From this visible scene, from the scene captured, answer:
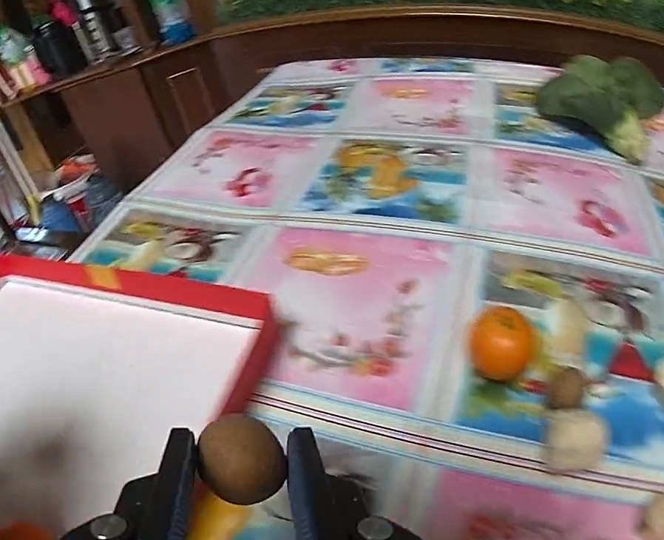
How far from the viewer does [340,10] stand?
1142mm

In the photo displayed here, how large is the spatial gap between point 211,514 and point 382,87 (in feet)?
1.58

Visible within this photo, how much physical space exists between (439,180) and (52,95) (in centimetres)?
204.4

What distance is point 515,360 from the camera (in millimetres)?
193

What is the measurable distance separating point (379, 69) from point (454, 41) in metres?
0.72

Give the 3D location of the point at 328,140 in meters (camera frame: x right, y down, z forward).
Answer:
(0.000, -0.125, 0.429)

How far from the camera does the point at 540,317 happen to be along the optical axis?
0.768 feet

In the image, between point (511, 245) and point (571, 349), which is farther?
point (511, 245)

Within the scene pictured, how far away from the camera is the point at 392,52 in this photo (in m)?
1.18

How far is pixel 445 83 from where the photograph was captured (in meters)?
0.49

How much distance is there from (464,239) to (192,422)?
0.658 ft

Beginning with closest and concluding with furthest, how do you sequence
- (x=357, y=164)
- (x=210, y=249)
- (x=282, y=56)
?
(x=210, y=249), (x=357, y=164), (x=282, y=56)

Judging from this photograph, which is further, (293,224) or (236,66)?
(236,66)

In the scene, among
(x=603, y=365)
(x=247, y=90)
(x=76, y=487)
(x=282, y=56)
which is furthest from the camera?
(x=247, y=90)

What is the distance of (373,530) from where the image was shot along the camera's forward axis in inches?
2.79

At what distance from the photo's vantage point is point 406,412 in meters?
0.20

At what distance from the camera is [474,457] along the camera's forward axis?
0.18m

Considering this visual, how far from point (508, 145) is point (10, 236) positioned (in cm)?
116.9

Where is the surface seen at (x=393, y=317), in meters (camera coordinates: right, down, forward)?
(0.034, 0.025, 0.249)

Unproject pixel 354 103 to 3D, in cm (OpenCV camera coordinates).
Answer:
(3.1, -18.7, 49.3)

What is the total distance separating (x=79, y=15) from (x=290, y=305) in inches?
69.09

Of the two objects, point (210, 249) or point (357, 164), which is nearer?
point (210, 249)

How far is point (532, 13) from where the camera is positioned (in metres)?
0.98
